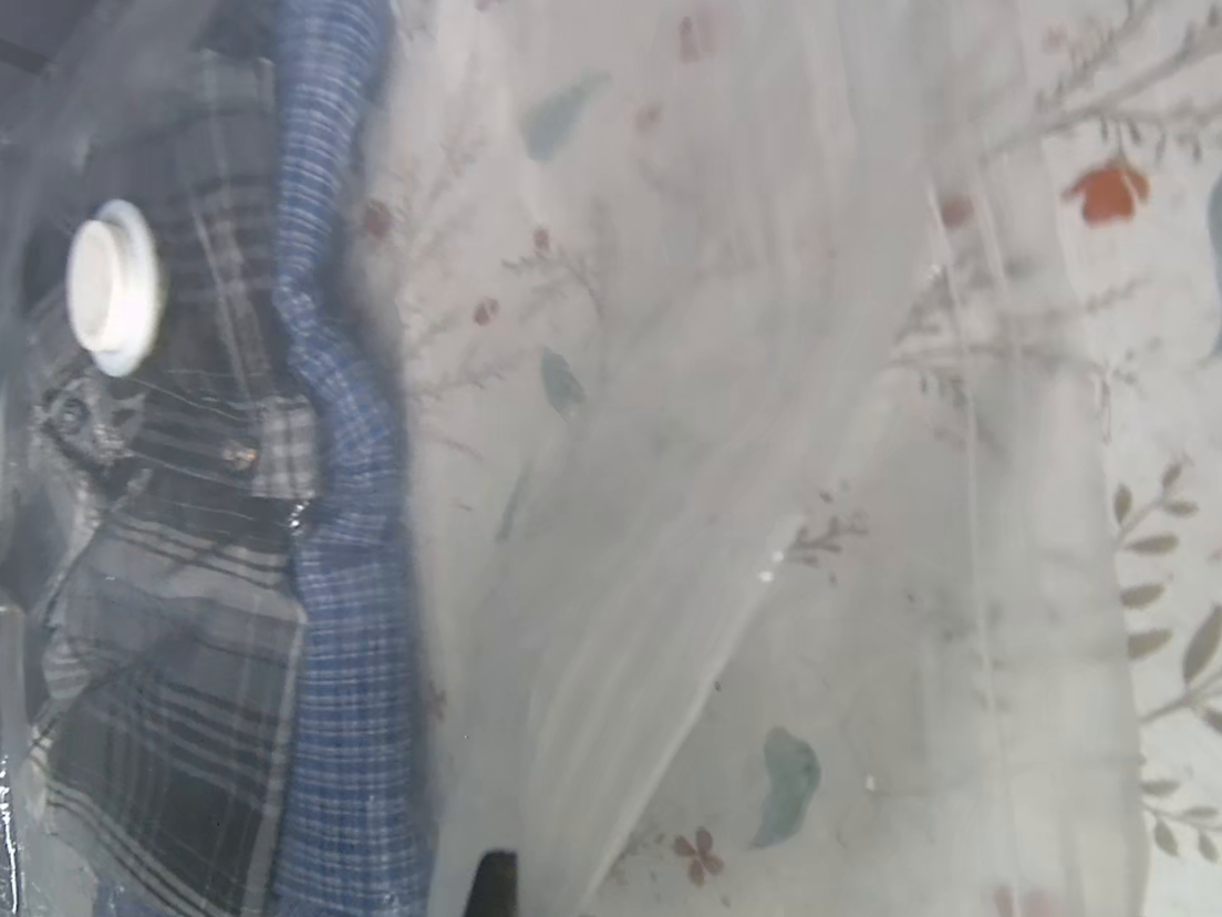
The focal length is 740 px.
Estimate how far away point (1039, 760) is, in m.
0.139
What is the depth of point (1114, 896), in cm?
13.2
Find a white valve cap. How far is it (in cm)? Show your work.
Location: (115, 281)
Endpoints: (116, 201), (116, 375)
Size in the image = 375 - 201 = 174 px
Physical size ~ 5.5 cm
Distance from the camera = focal length * physical size / size in the image = 740 * 5.5 / 174 = 23.4 cm
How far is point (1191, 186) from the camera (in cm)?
13.0
